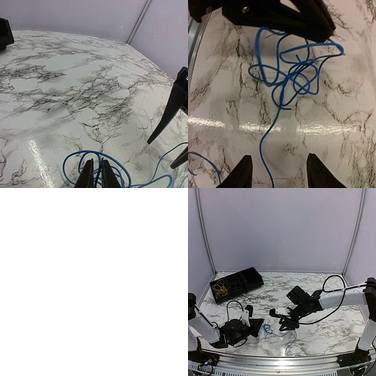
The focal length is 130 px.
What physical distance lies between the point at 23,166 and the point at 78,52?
1.185 ft

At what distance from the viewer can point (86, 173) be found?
0.071 m

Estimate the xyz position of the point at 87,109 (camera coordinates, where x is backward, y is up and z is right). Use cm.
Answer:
(-23.6, -2.8, -1.1)

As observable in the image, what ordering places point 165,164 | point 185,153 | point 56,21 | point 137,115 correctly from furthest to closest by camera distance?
point 56,21 → point 137,115 → point 165,164 → point 185,153

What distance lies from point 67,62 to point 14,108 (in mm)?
198

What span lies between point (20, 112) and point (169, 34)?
77.8 centimetres

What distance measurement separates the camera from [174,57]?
60.9 cm

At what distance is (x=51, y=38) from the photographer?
1.445 ft

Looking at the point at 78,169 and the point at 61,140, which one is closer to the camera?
the point at 78,169

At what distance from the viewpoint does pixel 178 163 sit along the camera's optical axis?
4.86 inches

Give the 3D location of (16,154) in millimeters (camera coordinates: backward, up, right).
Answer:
(-133, -74, -97)

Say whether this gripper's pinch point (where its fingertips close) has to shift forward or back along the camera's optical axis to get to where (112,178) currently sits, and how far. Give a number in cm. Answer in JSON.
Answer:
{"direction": "back", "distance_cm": 2.7}

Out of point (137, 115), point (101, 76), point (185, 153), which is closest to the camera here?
point (185, 153)

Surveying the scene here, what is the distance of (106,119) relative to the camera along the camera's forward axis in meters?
0.232

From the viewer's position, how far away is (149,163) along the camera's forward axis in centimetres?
18.5

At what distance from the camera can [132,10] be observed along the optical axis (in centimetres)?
66.5

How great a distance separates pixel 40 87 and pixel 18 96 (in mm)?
47

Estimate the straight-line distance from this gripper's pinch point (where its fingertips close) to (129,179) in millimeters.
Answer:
104

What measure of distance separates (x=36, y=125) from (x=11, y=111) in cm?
4.7

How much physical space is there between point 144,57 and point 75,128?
627mm

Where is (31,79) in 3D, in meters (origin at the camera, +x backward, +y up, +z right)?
(-0.243, 0.029, -0.124)

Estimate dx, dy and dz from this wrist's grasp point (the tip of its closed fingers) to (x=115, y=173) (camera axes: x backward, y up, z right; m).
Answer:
(-0.067, -0.054, 0.026)

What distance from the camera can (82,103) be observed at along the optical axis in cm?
24.3

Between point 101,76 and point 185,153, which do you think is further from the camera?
point 101,76

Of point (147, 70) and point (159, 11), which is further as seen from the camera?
point (159, 11)

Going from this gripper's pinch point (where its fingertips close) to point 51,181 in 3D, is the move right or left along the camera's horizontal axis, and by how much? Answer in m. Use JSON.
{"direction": "left", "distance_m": 0.053}

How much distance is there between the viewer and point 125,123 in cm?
24.2
